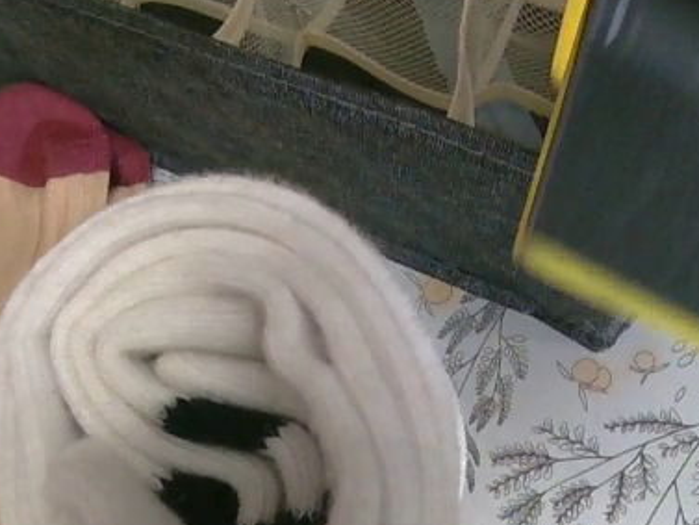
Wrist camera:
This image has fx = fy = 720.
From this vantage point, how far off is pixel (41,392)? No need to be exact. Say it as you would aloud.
sixty-one millimetres
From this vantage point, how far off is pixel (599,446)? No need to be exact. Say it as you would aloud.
two hundred forty-seven millimetres
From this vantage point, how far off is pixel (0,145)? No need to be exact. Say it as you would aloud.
three hundred two millimetres
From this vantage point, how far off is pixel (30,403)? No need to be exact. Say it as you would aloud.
sixty millimetres
